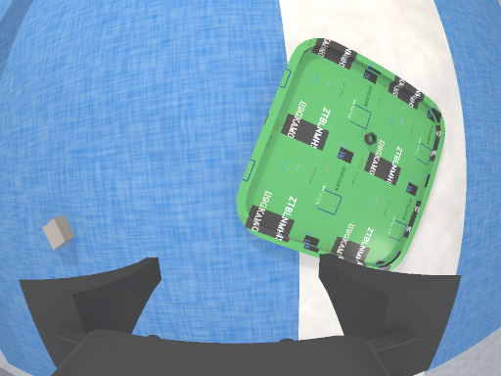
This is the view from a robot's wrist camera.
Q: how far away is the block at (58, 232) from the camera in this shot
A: Approx. 17.9cm.
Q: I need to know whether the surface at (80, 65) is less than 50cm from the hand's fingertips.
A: Yes.
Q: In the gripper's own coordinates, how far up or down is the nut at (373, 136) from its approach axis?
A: Up 8.3cm.
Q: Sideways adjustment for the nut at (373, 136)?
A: Right 11.1cm.
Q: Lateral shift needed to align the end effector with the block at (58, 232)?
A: Left 17.3cm.
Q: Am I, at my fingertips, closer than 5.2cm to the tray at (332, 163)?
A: No.
